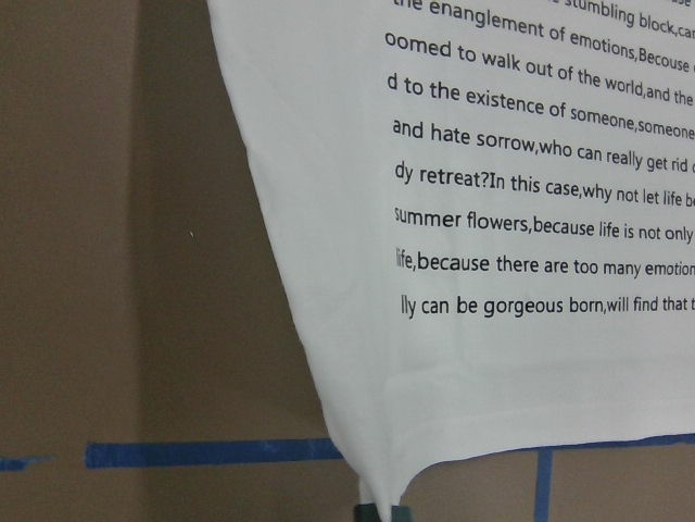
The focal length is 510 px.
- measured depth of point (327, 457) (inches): 9
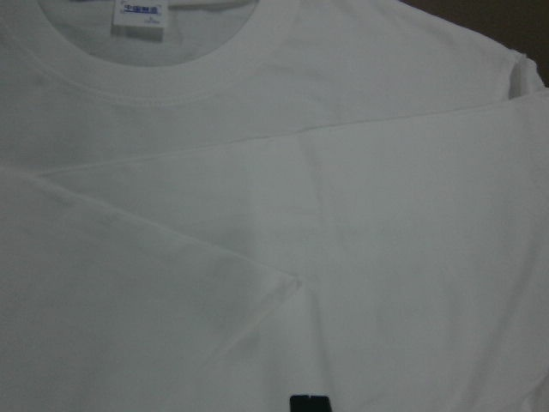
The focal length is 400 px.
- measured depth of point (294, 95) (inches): 10
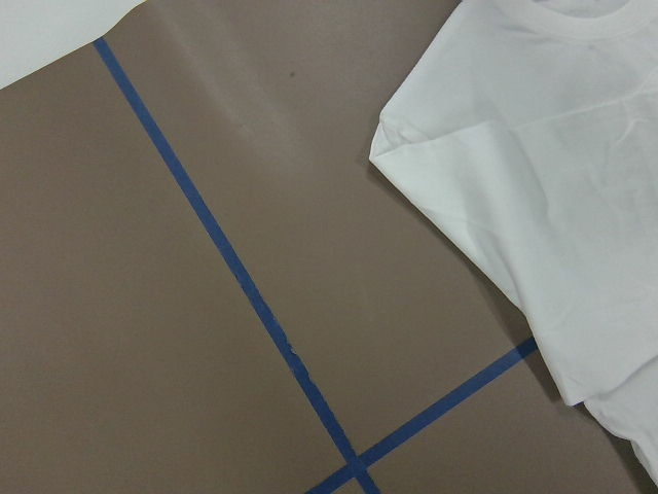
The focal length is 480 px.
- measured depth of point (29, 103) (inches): 15
